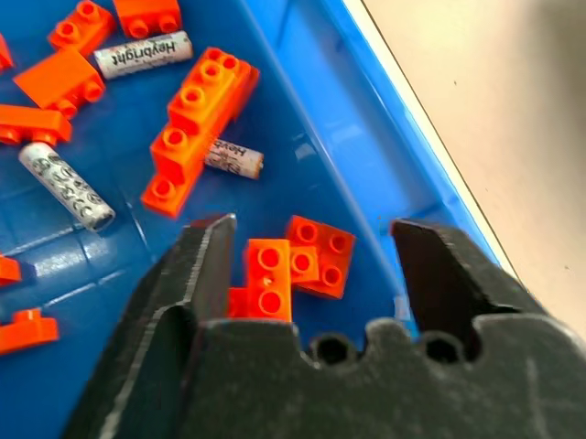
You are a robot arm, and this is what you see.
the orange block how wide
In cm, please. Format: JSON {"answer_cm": 2.3}
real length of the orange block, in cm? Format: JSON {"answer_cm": 8.3}
